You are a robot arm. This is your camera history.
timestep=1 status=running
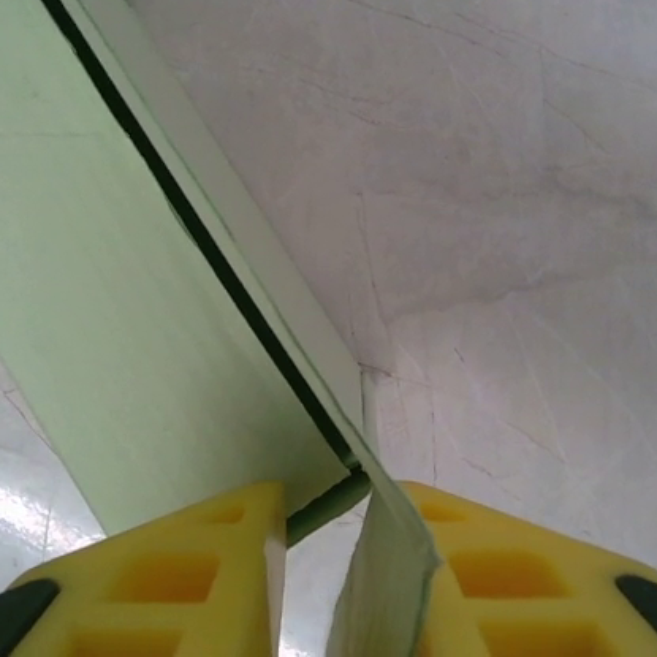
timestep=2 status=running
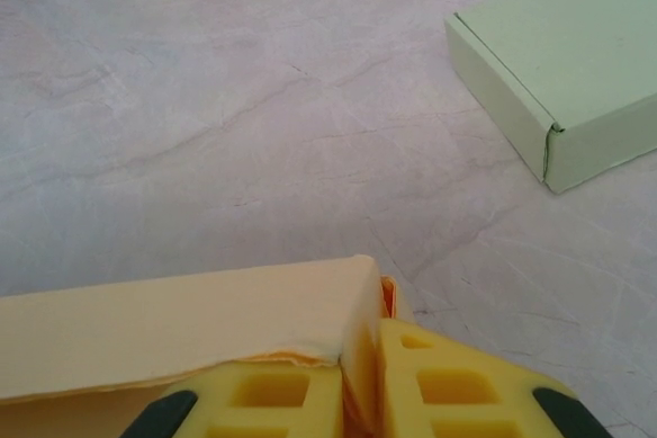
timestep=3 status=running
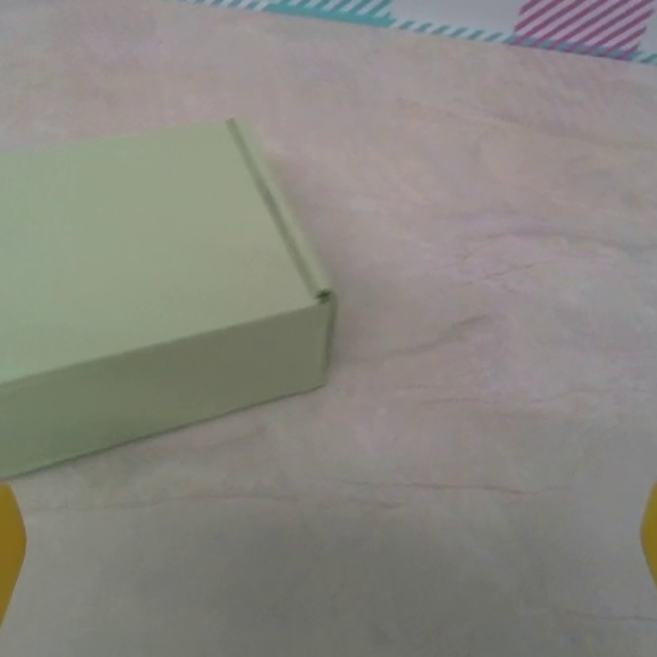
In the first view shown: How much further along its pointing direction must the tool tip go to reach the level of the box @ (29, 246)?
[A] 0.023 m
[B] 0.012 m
A
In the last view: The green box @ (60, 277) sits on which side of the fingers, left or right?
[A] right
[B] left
B
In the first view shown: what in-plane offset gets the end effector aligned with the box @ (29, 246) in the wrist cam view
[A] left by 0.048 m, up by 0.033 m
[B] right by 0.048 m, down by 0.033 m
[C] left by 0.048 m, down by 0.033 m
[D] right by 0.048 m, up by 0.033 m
A
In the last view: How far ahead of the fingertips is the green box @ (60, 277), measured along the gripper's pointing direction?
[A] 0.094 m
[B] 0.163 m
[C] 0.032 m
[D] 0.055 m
A
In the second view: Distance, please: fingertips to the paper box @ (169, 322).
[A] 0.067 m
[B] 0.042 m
B
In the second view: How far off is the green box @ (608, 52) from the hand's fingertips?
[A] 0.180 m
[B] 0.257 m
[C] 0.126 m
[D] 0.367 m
A
